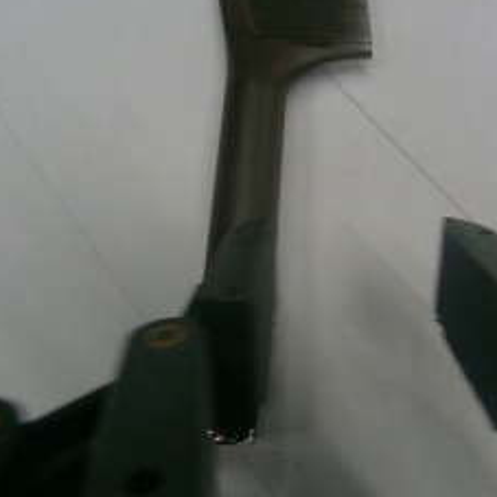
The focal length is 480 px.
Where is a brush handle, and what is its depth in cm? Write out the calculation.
Location: (246, 200)
Edge pixels: (217, 165), (278, 172)
Size in the image = sqrt((278 - 217)^2 + (172 - 165)^2) = 61 px
Actual size: about 1.9 cm
Distance from the camera = focal length * actual size / size in the image = 480 * 1.9 / 61 = 15.0 cm
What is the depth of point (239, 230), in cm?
9.6
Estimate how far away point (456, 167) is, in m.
0.145
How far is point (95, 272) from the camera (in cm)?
14.5
